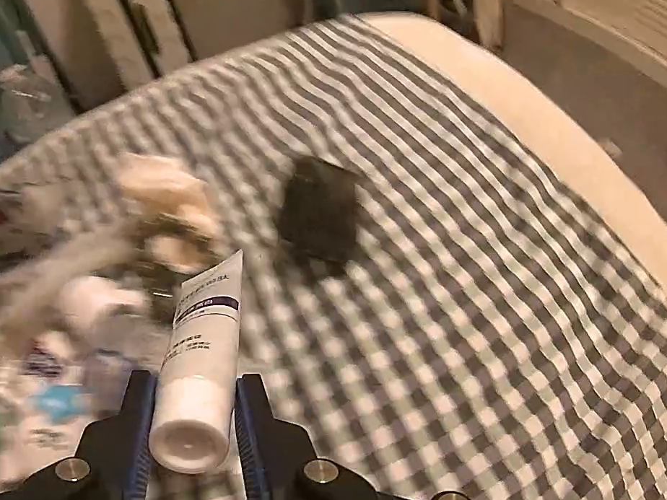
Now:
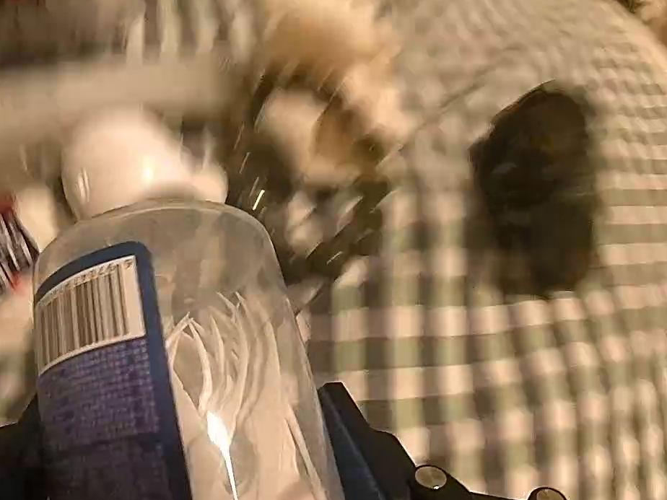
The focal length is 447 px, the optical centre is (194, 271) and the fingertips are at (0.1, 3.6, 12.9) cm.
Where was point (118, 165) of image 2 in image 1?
[87, 306]
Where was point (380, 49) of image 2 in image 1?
[194, 190]
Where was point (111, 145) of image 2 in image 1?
[80, 298]
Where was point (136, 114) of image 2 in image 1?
[87, 277]
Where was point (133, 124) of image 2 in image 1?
[86, 284]
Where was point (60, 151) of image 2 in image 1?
[54, 310]
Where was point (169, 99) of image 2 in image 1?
[101, 263]
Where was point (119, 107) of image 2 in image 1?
[77, 277]
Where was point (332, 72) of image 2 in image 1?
[173, 218]
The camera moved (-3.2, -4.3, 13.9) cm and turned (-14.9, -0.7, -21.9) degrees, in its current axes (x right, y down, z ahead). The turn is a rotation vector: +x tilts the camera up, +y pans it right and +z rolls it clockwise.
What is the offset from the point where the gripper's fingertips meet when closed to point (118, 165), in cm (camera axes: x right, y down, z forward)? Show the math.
In image 1: (87, 306)
Lens distortion: too large to triangulate
Depth by eye ≈ 13.5 cm
Right of the camera = (x - centre x) × depth / focal length = (118 - 194) × 13.5 / 447 = -2.3 cm
Down from the camera = (y - centre y) × depth / focal length = (165 - 271) × 13.5 / 447 = -3.2 cm
Offset = (right, down, depth) - fingertips = (-2.3, -3.2, 13.5) - (0.1, 3.6, 12.9) = (-2.4, -6.8, 0.6) cm
If I closed now, would that point be between the fingertips? no
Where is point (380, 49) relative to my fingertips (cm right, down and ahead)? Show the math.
In image 1: (194, 190)
Lens distortion: too large to triangulate
Depth by eye ≈ 14.5 cm
Right of the camera ≈ 7.1 cm
Down from the camera ≈ -8.5 cm
Offset = (right, down, depth) - fingertips = (7.1, -8.5, 14.5) - (0.1, 3.6, 12.9) = (7.0, -12.1, 1.6) cm
If I closed now, would that point be between the fingertips? no
